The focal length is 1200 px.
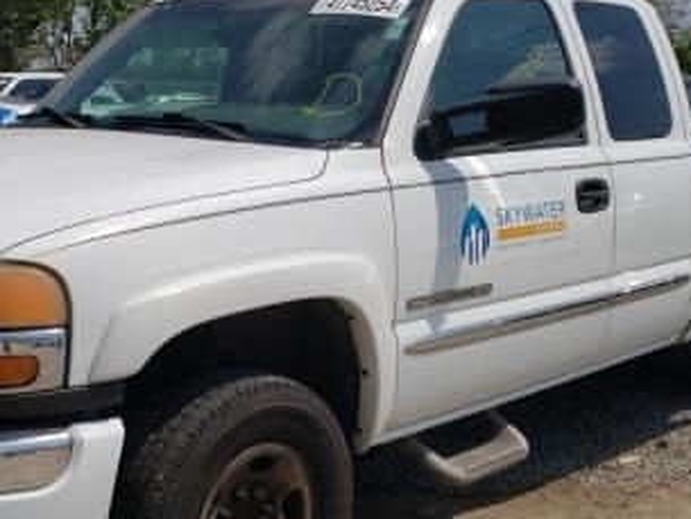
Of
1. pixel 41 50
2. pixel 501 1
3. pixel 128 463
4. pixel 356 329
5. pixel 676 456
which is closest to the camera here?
pixel 128 463

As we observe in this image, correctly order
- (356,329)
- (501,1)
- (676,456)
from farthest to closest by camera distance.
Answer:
(676,456)
(501,1)
(356,329)

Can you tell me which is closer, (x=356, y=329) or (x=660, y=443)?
(x=356, y=329)

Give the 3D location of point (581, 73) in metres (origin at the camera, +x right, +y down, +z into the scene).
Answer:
(0.86, -0.68, 4.52)

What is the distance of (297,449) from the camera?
330 cm

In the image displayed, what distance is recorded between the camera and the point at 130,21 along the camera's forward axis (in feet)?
15.6

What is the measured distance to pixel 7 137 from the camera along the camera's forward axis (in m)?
3.92

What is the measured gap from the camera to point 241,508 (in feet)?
10.7

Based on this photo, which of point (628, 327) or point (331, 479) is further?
point (628, 327)

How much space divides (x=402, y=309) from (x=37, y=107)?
5.62 ft

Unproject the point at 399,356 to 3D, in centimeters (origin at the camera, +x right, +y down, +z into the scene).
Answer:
(16, 29, 360)

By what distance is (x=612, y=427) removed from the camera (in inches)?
232

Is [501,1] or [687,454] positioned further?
[687,454]

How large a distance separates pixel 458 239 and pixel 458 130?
0.34 m

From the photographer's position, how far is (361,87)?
3.72 metres

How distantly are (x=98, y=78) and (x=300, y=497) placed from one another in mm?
1869

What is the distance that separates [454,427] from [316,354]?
1798 millimetres

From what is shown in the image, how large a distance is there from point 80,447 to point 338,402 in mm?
1120

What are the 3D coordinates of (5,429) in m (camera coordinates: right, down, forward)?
(-0.78, 0.39, 2.70)

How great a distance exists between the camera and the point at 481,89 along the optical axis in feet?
13.2

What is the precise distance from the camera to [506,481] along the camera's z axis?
5.07 m

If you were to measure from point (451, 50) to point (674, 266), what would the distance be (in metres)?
1.51

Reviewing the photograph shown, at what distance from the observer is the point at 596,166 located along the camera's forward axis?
4.39 meters
